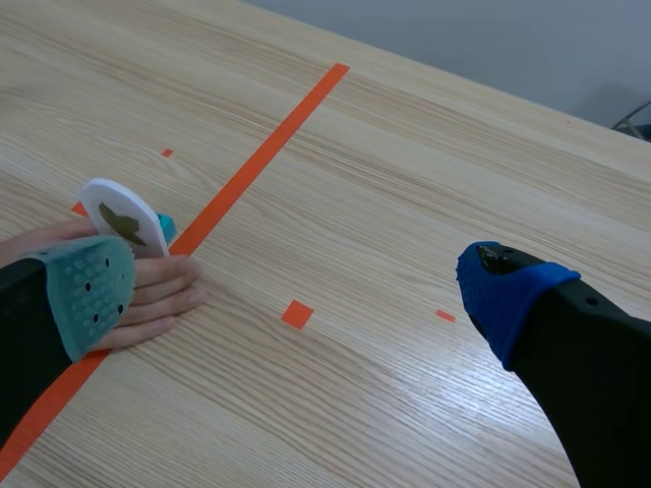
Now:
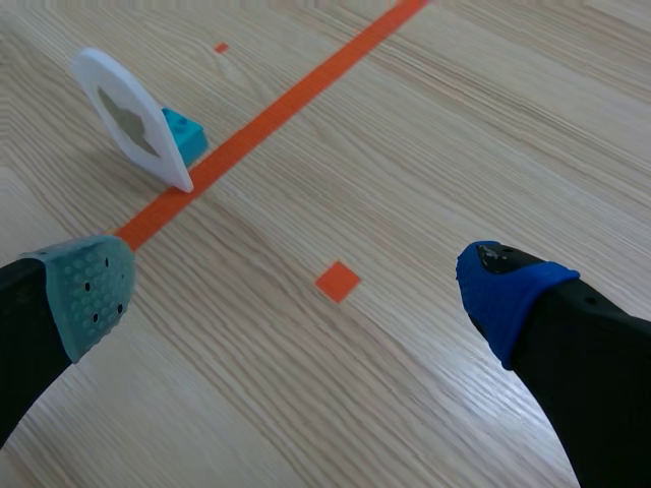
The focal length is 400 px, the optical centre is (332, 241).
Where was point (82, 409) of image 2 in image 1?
[120, 450]
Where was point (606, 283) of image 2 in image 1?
hidden
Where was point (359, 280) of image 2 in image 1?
[312, 310]
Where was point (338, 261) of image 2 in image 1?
[294, 301]
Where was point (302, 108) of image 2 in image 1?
[242, 193]
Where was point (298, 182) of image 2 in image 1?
[252, 248]
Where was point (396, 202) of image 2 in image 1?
[325, 252]
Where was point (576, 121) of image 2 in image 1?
[432, 179]
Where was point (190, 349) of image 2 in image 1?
[198, 385]
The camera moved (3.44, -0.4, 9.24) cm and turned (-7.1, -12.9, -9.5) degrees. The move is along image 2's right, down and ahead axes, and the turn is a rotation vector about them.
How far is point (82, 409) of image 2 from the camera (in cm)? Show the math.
Same point in image 1: (120, 450)
Lens distortion: small
Corrected for the turn = (120, 450) rotated by (7.1, 12.9, 9.5) degrees = (209, 350)
Shift in x = 209 - 82 = 127 px
Pixels from centre = 209 - 332 = -123 px
Depth = (focal length · move right - pixels from centre · move ahead) / shift = (400 · 3.44 - (-123) · 9.24) / 127 = (1376 - (-1136.52)) / 127 = 2512.52 / 127 = 19.8 cm
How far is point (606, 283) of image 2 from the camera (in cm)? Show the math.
Same point in image 1: hidden, so can't triangulate
Depth by eye ≈ 22.0 cm
